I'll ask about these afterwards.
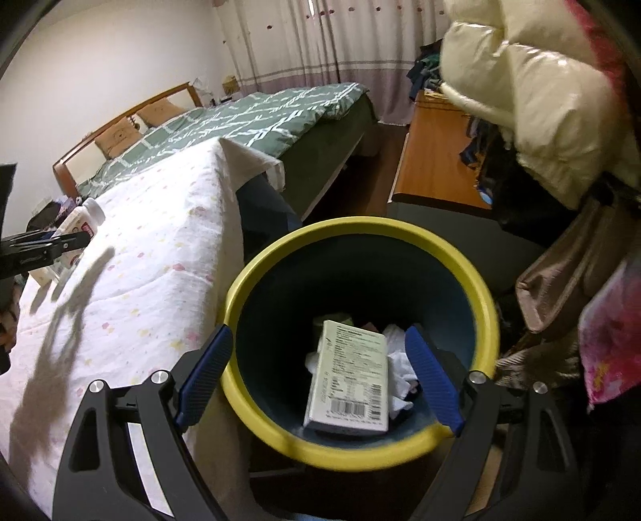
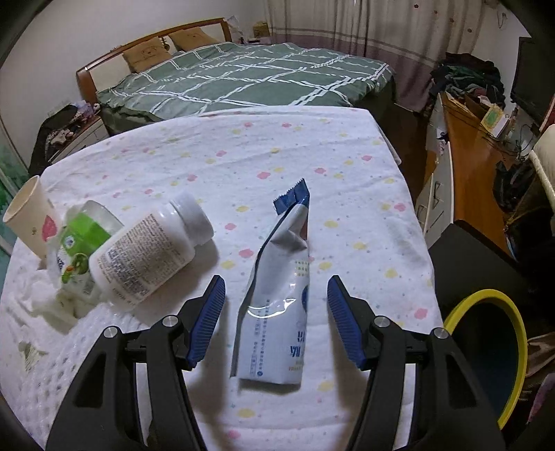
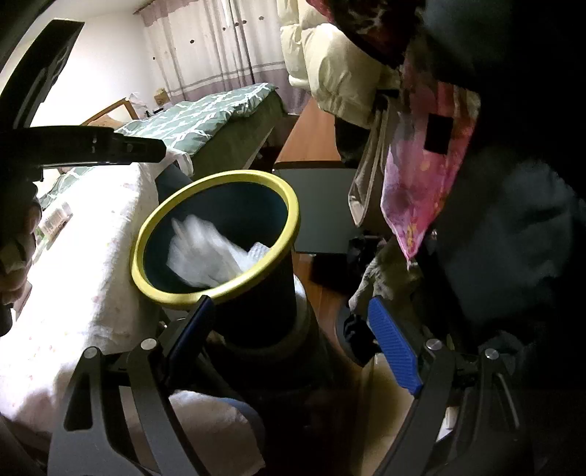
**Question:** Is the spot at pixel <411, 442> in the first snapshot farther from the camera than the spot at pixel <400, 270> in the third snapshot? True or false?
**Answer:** false

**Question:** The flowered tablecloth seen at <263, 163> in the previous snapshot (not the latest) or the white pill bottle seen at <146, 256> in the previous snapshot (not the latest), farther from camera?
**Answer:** the flowered tablecloth

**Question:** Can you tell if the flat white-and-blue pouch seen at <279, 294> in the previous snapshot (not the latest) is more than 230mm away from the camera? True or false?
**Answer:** false

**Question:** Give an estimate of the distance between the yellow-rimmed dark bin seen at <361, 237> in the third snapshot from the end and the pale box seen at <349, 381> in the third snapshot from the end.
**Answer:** 153mm

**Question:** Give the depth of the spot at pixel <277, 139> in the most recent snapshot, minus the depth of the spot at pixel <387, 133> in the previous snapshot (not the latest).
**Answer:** 513mm

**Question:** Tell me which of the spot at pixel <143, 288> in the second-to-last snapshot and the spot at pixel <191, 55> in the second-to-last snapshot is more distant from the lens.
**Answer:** the spot at pixel <191, 55> in the second-to-last snapshot

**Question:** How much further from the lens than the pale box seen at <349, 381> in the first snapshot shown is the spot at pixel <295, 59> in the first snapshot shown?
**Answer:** 1982mm

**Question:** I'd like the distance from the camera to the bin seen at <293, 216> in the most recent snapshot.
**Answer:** 248mm

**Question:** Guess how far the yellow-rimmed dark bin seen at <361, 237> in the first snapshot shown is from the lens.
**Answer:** 267mm

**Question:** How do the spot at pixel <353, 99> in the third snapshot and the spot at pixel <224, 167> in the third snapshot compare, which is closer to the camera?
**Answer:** the spot at pixel <353, 99> in the third snapshot

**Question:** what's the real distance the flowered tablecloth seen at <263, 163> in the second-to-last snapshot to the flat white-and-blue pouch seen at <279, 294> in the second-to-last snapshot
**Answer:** 127mm

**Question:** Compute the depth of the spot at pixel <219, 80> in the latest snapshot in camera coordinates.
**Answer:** 2412mm

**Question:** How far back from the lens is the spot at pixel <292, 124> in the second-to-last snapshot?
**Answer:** 214mm

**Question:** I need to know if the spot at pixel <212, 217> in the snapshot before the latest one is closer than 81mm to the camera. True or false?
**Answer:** false

